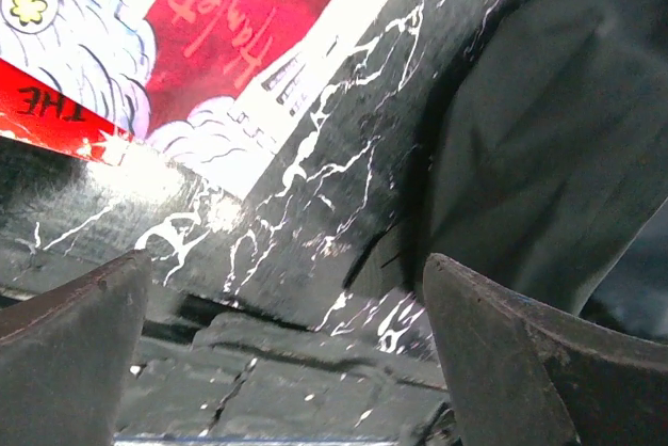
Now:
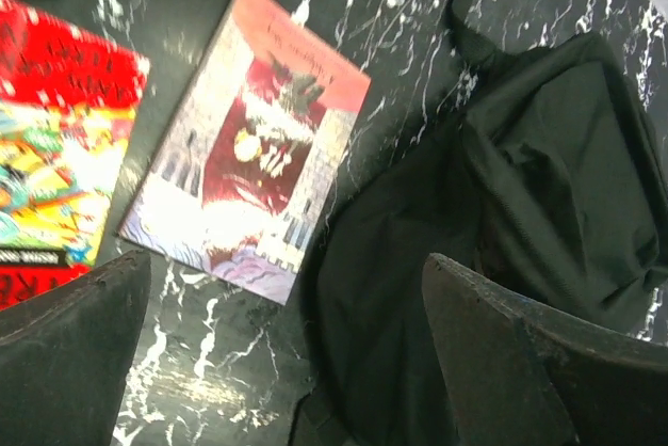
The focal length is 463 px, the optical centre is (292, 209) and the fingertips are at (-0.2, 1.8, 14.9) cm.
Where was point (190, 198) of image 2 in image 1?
out of view
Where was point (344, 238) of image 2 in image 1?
[512, 50]
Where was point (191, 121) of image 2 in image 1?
out of view
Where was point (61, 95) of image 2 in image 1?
out of view
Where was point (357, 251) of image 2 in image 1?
[526, 72]
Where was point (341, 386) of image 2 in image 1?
[431, 233]
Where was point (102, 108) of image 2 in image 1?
out of view
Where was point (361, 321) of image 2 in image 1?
[500, 166]
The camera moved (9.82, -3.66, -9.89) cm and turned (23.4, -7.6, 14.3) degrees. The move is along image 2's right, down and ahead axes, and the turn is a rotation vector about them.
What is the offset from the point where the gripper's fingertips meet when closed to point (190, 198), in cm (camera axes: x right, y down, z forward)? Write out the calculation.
Same point in image 1: out of view, so can't triangulate
Depth ~ 30.8 cm
Right of the camera = (x - centre x) * depth / focal length = (190 - 292) * 30.8 / 463 = -6.8 cm
Down from the camera = (y - centre y) * depth / focal length = (198 - 209) * 30.8 / 463 = -0.7 cm
From the fingertips = (right, down, depth) - fingertips = (-6.8, -0.7, 30.8) - (-0.2, 1.8, 14.9) = (-6.6, -2.5, 15.9) cm
Between the fingers? no
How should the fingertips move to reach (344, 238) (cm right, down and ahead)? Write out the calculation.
Same point in image 1: (512, 50)
Lens distortion: small
Without the rotation = (512, 50) rotated by (-23.4, 7.6, -14.3) degrees = (548, 184)
Disparity in x = 548 - 344 = 204 px
Pixels from centre = 548 - 292 = 256 px
Depth = (focal length * move right - pixels from centre * move ahead) / disparity = (463 * 9.82 - 256 * (-9.89)) / 204 = (4546.66 - (-2531.84)) / 204 = 7078.5 / 204 = 34.7 cm
Right of the camera = (x - centre x) * depth / focal length = (344 - 292) * 34.7 / 463 = 3.9 cm
Down from the camera = (y - centre y) * depth / focal length = (238 - 209) * 34.7 / 463 = 2.2 cm
From the fingertips = (right, down, depth) - fingertips = (3.9, 2.2, 34.7) - (-0.2, 1.8, 14.9) = (4.1, 0.4, 19.8) cm
Between the fingers? no
